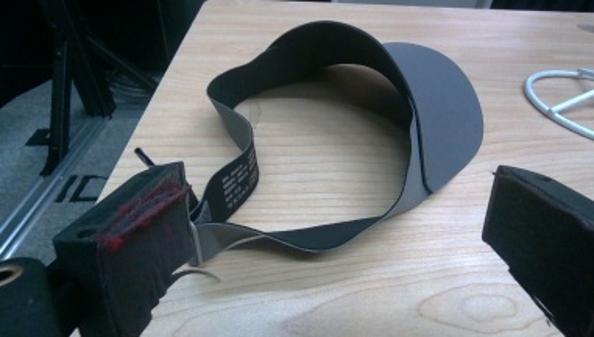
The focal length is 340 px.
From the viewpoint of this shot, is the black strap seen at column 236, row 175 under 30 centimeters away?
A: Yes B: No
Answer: A
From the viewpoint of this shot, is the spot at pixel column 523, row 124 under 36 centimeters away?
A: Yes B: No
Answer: A
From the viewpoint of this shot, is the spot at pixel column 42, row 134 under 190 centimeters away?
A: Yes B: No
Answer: A
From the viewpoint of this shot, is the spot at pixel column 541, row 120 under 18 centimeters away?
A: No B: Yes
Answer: A
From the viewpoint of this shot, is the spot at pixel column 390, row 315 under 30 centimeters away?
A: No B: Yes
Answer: B
